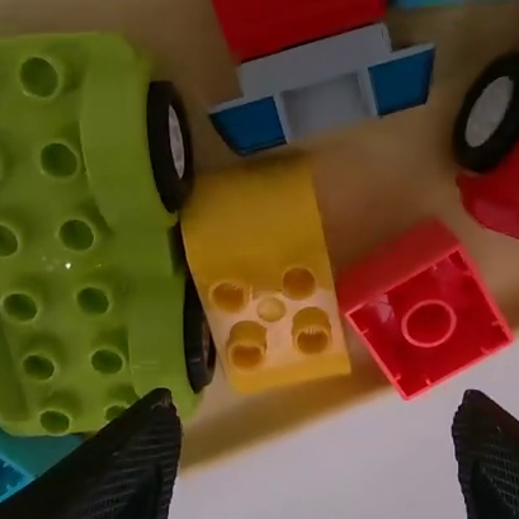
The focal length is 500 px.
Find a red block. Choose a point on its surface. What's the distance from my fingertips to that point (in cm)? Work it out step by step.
Where the fingertips would meet: pixel (315, 418), depth ≈ 9.5 cm
Red block: pixel (427, 310), depth ≈ 12.6 cm
Ahead = object depth − fingertip depth = 12.6 − 9.5 = 3.1 cm
Right of the fingertips ≈ 2.8 cm
Down from the fingertips ≈ -1.6 cm
Straight-line distance = √(ahead² + right² + down²) = √(3.1² + 2.8² + (-1.6)²) = 4.5 cm
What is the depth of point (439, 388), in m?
0.159
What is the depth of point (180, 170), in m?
0.109
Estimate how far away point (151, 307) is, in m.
0.112
